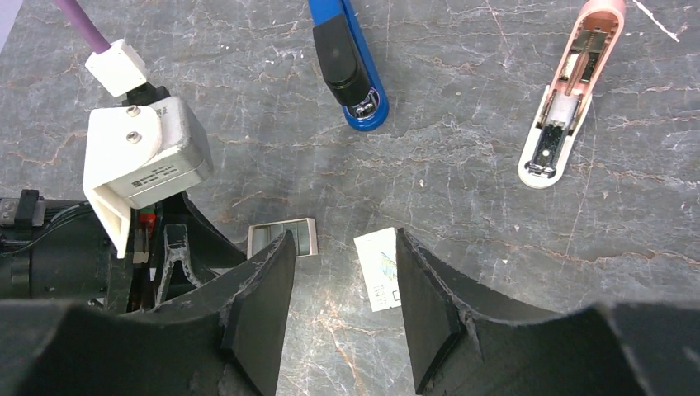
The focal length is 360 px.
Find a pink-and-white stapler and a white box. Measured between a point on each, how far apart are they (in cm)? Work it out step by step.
Pink-and-white stapler: at (565, 99), depth ≈ 22.6 cm
White box: at (377, 268), depth ≈ 25.4 cm
Offset across the image ≈ 16.3 cm
Depth offset = 25.4 - 22.6 = 2.8 cm
Distance = sqrt(offset across the image^2 + depth offset^2) = sqrt(16.3^2 + 2.8^2) = 16.5 cm
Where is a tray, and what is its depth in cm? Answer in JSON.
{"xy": [305, 238], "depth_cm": 29.4}
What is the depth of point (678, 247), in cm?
21.1
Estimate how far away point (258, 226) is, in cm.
30.8
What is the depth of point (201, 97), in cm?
36.0
